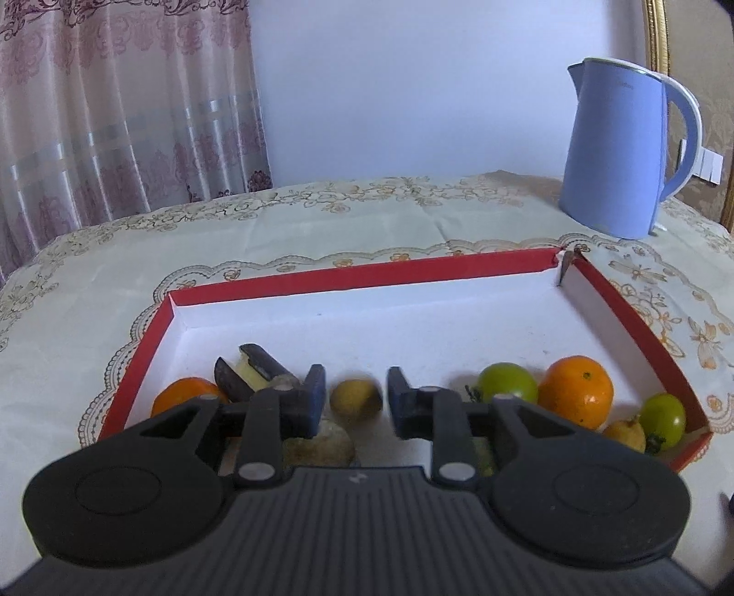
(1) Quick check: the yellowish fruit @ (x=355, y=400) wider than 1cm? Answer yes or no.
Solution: Yes.
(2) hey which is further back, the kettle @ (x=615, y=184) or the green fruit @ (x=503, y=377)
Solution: kettle
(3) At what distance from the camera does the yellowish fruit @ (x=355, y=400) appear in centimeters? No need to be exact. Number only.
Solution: 16
